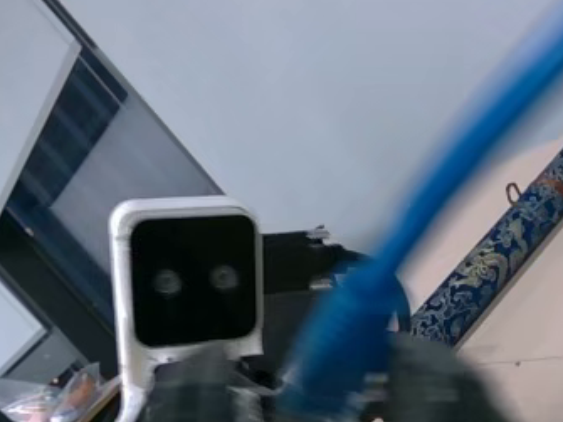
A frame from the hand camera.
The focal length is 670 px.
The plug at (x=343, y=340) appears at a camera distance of 9.2 centimeters.
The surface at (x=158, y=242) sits 20.1 centimeters from the camera.
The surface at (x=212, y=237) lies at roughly 20.5 centimeters from the camera.
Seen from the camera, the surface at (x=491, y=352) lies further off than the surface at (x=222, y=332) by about 24.8 centimeters.
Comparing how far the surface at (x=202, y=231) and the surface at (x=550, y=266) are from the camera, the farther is the surface at (x=550, y=266).
